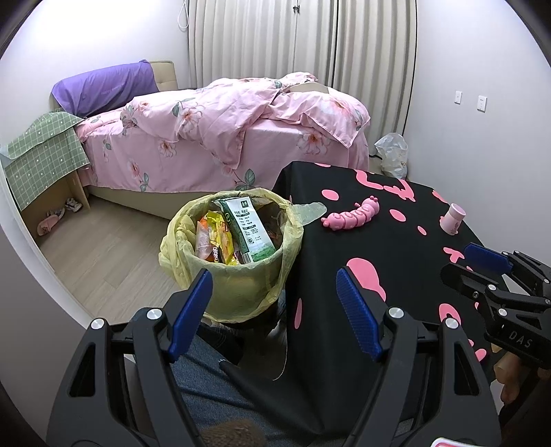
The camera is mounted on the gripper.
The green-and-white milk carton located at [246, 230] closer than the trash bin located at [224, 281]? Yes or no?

No

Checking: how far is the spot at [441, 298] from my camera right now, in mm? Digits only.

245

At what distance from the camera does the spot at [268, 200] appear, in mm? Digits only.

436

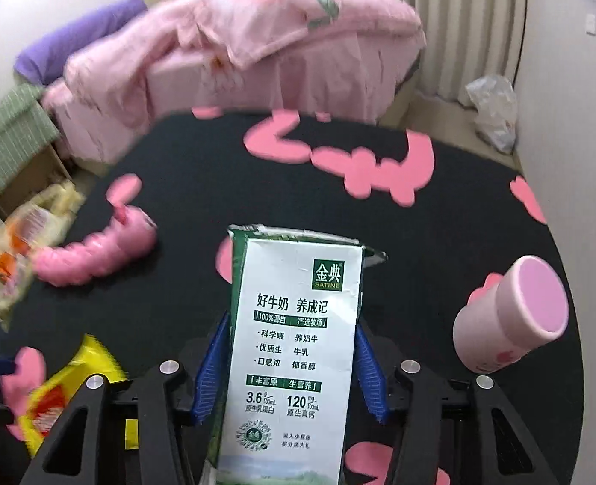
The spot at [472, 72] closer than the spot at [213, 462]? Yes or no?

No

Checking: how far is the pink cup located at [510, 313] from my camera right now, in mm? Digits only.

92

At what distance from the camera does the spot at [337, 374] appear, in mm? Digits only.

90

